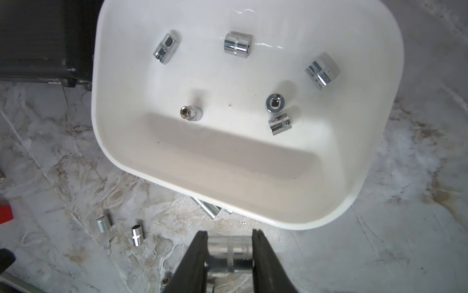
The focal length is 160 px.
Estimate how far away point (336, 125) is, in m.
0.163
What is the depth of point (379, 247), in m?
0.178
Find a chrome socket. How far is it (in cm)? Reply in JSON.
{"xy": [229, 251], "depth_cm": 8.4}
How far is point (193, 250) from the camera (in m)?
0.076
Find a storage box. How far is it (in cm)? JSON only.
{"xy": [228, 177], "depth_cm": 18.5}
